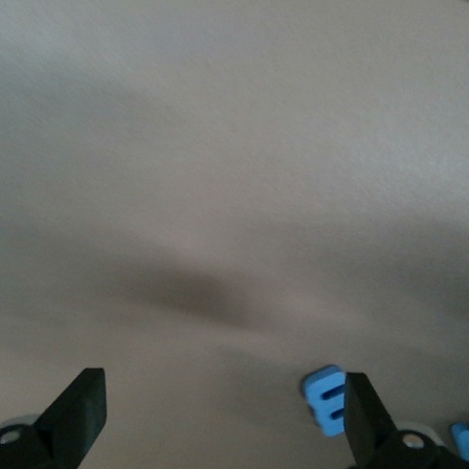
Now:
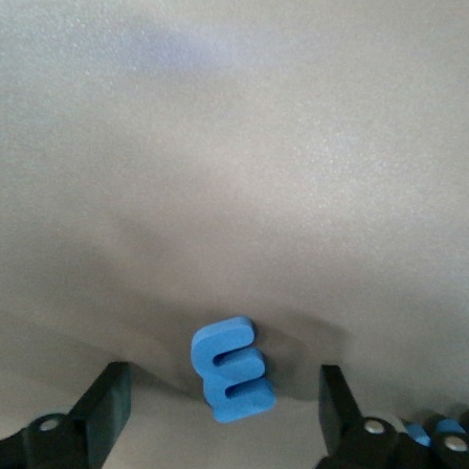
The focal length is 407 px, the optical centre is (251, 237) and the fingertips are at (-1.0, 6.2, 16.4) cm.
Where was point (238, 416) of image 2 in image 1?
[339, 431]
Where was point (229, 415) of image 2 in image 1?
[333, 430]
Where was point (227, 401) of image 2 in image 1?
[332, 422]
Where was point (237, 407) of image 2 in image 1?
[339, 425]
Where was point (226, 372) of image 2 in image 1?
[331, 403]
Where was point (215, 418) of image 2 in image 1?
[323, 433]
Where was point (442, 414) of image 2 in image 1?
out of view
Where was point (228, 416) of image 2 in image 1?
[333, 431]
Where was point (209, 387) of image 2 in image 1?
[319, 414]
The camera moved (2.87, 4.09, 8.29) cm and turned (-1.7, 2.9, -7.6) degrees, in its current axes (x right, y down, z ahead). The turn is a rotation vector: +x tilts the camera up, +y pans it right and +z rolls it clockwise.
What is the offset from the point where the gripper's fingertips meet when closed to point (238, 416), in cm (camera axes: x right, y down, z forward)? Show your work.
In image 1: (339, 431)
Lens distortion: small
Without the rotation = (339, 431) rotated by (1.7, -2.9, 7.6) degrees = (292, 423)
Parallax in x = 292 - 238 = 54 px
Pixels from centre = 292 - 251 = 41 px
Depth = (focal length * move right - pixels from centre * move ahead) / parallax = (407 * 2.87 - 41 * 8.29) / 54 = (1168.09 - 339.89) / 54 = 828.2 / 54 = 15.3 cm
Right of the camera = (x - centre x) * depth / focal length = (238 - 251) * 15.3 / 407 = -0.5 cm
Down from the camera = (y - centre y) * depth / focal length = (416 - 237) * 15.3 / 407 = 6.7 cm
Offset = (right, down, depth) - fingertips = (-0.5, 6.7, 15.3) - (-1.0, 6.2, 16.4) = (0.5, 0.5, -1.1) cm
Between the fingers? yes
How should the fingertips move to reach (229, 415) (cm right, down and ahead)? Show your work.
In image 1: (333, 430)
Lens distortion: small
Without the rotation = (333, 430) rotated by (1.7, -2.9, 7.6) degrees = (286, 422)
Parallax in x = 286 - 229 = 57 px
Pixels from centre = 286 - 251 = 35 px
Depth = (focal length * move right - pixels from centre * move ahead) / parallax = (407 * 2.87 - 35 * 8.29) / 57 = (1168.09 - 290.15) / 57 = 877.94 / 57 = 15.4 cm
Right of the camera = (x - centre x) * depth / focal length = (229 - 251) * 15.4 / 407 = -0.8 cm
Down from the camera = (y - centre y) * depth / focal length = (415 - 237) * 15.4 / 407 = 6.7 cm
Offset = (right, down, depth) - fingertips = (-0.8, 6.7, 15.4) - (-1.0, 6.2, 16.4) = (0.2, 0.5, -1.0) cm
Between the fingers? yes
